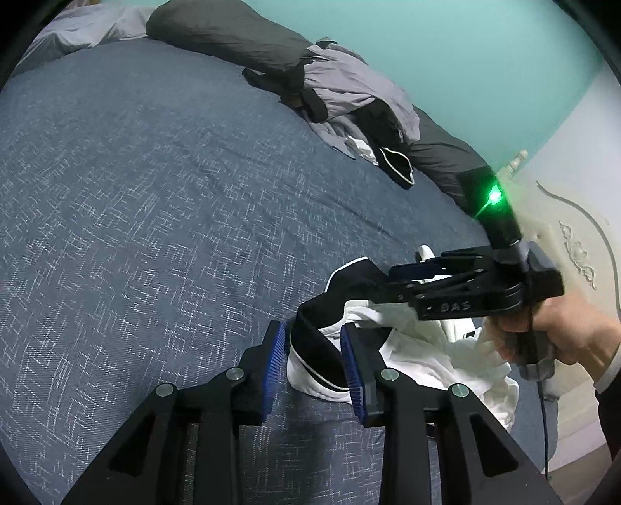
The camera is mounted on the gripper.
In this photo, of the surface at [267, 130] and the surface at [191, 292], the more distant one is the surface at [267, 130].
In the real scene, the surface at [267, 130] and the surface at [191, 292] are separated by 32.2 centimetres, point to point.
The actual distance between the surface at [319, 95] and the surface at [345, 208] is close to 34.6 centimetres.
